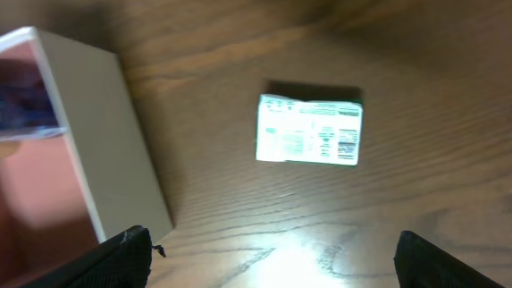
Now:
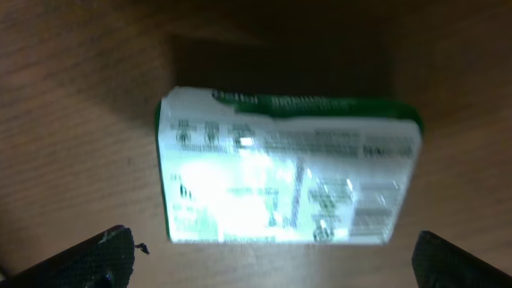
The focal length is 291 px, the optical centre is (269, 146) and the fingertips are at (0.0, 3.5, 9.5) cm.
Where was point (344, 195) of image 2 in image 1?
[332, 133]
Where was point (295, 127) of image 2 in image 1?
[311, 103]
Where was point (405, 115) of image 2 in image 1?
[356, 102]
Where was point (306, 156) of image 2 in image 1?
[315, 114]
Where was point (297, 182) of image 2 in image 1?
[312, 128]
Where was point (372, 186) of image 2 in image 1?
[343, 129]
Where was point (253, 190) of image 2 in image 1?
[295, 129]
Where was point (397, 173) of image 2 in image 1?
[354, 123]
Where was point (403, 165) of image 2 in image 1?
[355, 119]
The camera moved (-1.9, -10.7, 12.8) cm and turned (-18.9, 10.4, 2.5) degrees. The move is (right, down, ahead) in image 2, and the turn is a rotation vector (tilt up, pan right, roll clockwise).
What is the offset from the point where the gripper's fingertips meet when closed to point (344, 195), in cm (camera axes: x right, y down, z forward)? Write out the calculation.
Match in image 1: (332, 133)
Lens distortion: small
Without the rotation = (332, 133) rotated by (18.9, -10.4, -2.5) degrees = (278, 31)
Shift in y = 31 − 195 = -164 px
Pixels from centre = 31 − 146 = -115 px
Depth = (focal length × move down − pixels from centre × move ahead) ÷ shift = (291 × (-10.7) − (-115) × 12.8) ÷ (-164) = (-3113.7 − (-1472)) ÷ (-164) = -1641.7 ÷ (-164) = 10.0 cm
Right of the camera = (x − centre x) × depth ÷ focal length = (344 − 269) × 10.0 ÷ 291 = 2.6 cm
Down from the camera = (y − centre y) × depth ÷ focal length = (195 − 146) × 10.0 ÷ 291 = 1.7 cm
From the fingertips = (right, down, depth) − fingertips = (2.6, 1.7, 10.0) − (0.0, 3.5, 9.5) = (2.6, -1.8, 0.5) cm
Between the fingers? maybe
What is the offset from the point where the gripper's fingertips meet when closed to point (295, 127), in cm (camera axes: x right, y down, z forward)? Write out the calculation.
Match in image 1: (311, 103)
Lens distortion: small
Without the rotation = (311, 103) rotated by (18.9, -10.4, -2.5) degrees = (255, -4)
Shift in y = -4 − 127 = -131 px
Pixels from centre = -4 − 146 = -150 px
Depth = (focal length × move down − pixels from centre × move ahead) ÷ shift = (291 × (-10.7) − (-150) × 12.8) ÷ (-131) = (-3113.7 − (-1920)) ÷ (-131) = -1193.7 ÷ (-131) = 9.1 cm
Right of the camera = (x − centre x) × depth ÷ focal length = (295 − 269) × 9.1 ÷ 291 = 0.8 cm
Down from the camera = (y − centre y) × depth ÷ focal length = (127 − 146) × 9.1 ÷ 291 = -0.6 cm
From the fingertips = (right, down, depth) − fingertips = (0.8, -0.6, 9.1) − (0.0, 3.5, 9.5) = (0.8, -4.1, -0.4) cm
Between the fingers? no
